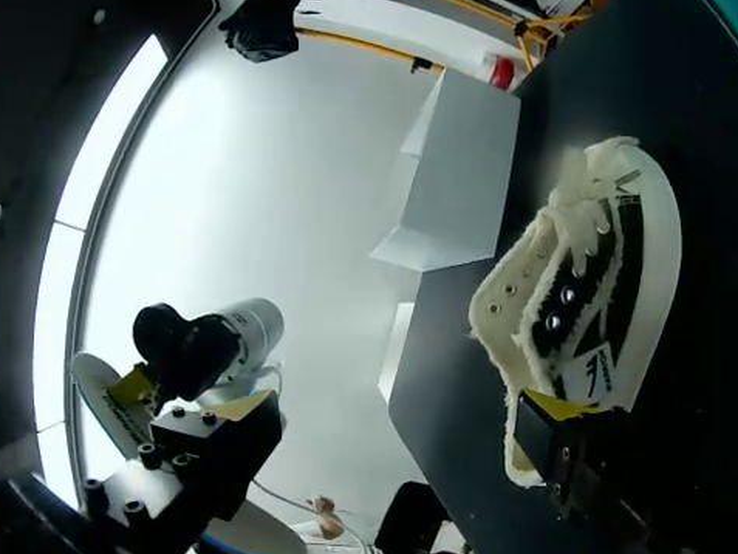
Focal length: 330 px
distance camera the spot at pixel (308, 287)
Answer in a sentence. It's about 159 cm away.
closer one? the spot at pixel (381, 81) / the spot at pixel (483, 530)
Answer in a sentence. The spot at pixel (483, 530) is in front.
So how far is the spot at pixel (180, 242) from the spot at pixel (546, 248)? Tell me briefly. About 177 cm, straight-line.
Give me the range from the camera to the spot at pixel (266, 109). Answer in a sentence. I'd say 167 cm.
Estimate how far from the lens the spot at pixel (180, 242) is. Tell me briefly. Looks like 154 cm.
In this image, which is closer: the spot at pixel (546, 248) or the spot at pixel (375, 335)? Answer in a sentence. The spot at pixel (546, 248) is closer to the camera.
